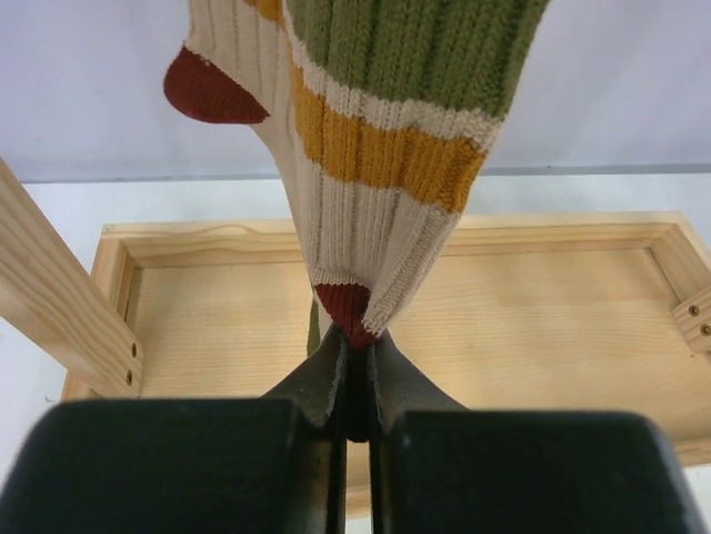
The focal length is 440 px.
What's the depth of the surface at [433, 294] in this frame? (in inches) 16.5
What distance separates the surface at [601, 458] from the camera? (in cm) 3.1
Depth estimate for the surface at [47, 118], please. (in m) 0.403
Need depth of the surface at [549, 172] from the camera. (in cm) 55.8
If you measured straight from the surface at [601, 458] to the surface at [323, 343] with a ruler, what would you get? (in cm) 8.9
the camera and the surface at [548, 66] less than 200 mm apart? no
